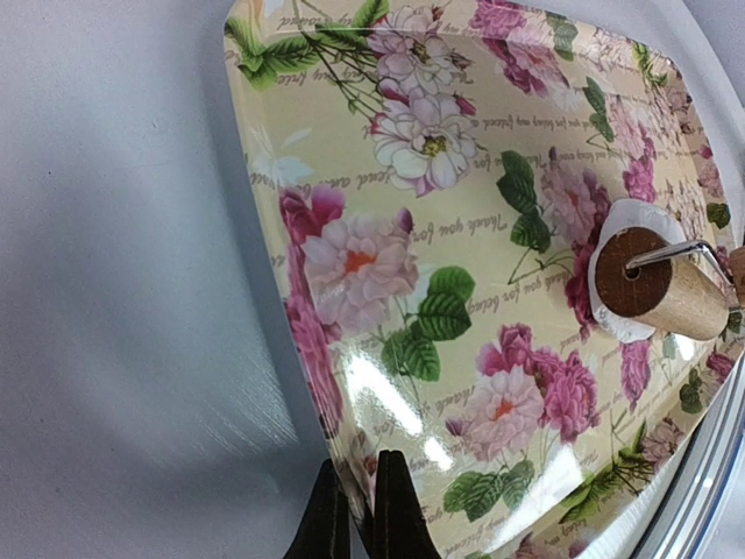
Answer false or true: in the wrist camera view, the gripper is to the right of the wooden two-headed roller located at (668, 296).
Answer: false
To measure how far the wooden two-headed roller is from the gripper, holding the tape's zero end at the wooden two-headed roller, which way would the tape run as seen from the camera, left or right?
Answer: left
